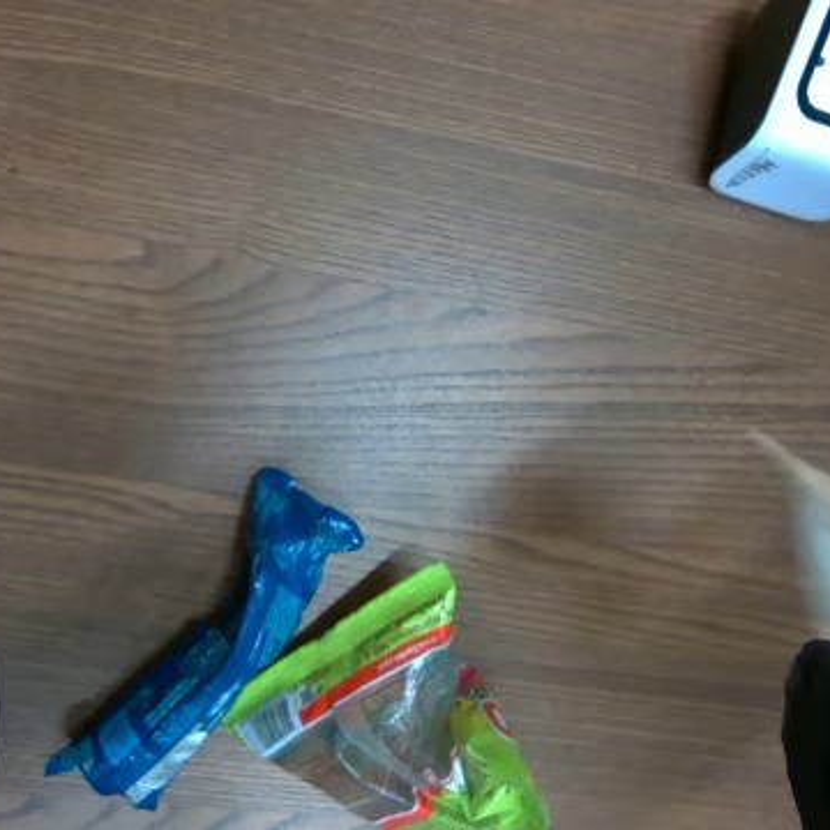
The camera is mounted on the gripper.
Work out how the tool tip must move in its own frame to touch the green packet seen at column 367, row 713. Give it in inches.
0.2 inches to the left, 8.0 inches down, 7.1 inches forward
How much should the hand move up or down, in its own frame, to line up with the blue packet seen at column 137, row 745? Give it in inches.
8.4 inches down
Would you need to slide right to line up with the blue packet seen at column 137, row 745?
no
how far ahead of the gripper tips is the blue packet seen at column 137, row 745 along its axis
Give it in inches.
6.7 inches
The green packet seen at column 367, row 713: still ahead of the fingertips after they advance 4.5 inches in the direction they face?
yes
